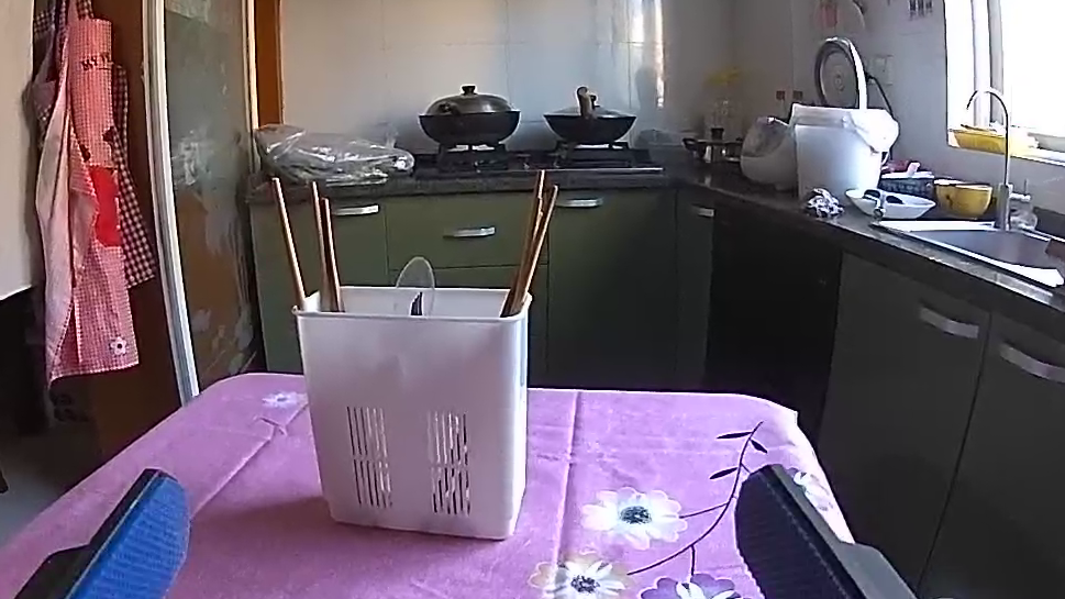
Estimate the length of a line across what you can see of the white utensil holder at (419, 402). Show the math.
True size ≈ 14.0 cm
Edges: (309, 408), (525, 414)
Apparent size = √((525 - 309)² + (414 - 408)²) = 216 px
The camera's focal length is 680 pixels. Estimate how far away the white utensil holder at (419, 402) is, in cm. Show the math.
Distance from the camera = focal length × true size / apparent size = 680 × 14.0 / 216 = 44.1 cm
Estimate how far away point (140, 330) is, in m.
1.403
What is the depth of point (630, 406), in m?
0.624
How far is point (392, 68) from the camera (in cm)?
233.7
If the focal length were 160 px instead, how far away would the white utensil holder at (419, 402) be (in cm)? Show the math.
Distance from the camera = focal length × true size / apparent size = 160 × 14.0 / 216 = 10.4 cm
